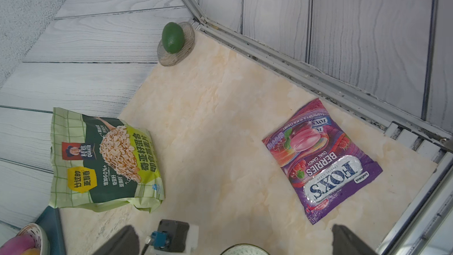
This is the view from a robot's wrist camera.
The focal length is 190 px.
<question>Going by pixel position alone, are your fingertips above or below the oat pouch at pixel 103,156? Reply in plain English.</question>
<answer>In the image, the fingertips are below the oat pouch at pixel 103,156.</answer>
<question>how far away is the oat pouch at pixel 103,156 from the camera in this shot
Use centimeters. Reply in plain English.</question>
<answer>Depth: 37.7cm.</answer>
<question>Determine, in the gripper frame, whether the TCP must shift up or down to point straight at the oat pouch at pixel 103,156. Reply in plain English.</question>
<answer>Shift down.</answer>
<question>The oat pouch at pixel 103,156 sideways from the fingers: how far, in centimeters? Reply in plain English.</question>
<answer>That's 26.5cm left.</answer>
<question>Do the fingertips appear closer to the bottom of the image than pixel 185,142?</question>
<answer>Yes.</answer>
